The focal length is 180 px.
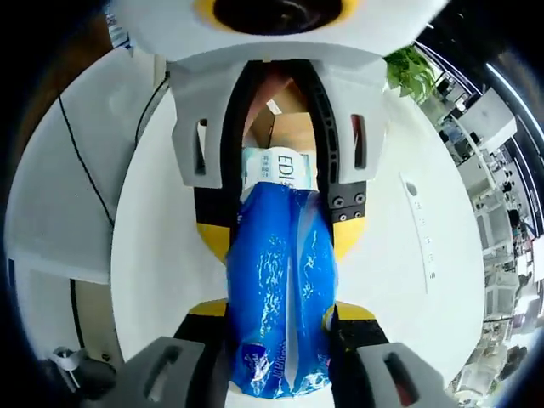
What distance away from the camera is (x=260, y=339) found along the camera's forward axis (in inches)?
2.63

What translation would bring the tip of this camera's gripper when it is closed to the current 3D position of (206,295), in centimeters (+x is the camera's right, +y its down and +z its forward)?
(-10.4, 3.9, 6.4)

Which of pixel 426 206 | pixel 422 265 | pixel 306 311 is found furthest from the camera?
pixel 426 206

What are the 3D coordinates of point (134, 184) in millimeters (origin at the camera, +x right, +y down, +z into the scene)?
(-237, -56, 213)

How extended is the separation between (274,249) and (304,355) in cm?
5.8

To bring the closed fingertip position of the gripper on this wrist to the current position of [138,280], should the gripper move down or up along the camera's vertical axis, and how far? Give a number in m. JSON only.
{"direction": "down", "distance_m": 0.029}

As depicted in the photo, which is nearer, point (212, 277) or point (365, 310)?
point (365, 310)

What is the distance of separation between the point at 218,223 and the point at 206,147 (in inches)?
1.60

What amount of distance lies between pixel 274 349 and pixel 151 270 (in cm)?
20.5

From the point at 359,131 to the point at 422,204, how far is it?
41.5 centimetres

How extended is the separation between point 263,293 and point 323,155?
0.070 m

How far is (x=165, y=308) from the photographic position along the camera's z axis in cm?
17.2

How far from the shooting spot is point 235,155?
78mm

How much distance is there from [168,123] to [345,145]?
35.4 centimetres

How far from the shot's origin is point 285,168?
19.9 centimetres

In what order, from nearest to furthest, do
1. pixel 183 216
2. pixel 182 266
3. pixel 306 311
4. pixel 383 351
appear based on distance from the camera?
pixel 383 351 → pixel 306 311 → pixel 182 266 → pixel 183 216

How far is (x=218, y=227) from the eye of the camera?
0.093 meters

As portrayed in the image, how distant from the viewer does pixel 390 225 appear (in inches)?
11.41

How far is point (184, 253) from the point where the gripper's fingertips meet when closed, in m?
0.155

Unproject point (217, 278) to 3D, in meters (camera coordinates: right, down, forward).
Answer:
(-0.079, 0.074, 0.202)

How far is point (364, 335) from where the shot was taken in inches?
2.38

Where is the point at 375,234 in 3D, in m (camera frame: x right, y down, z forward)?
(0.160, 0.027, 0.275)

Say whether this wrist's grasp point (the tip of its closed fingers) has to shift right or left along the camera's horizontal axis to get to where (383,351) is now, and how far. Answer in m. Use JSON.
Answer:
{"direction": "right", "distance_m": 0.028}

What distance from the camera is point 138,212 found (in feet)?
0.664

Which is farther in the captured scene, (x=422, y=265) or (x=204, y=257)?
(x=422, y=265)

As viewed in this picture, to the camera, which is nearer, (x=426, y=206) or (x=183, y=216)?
(x=183, y=216)

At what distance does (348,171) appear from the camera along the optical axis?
77 mm
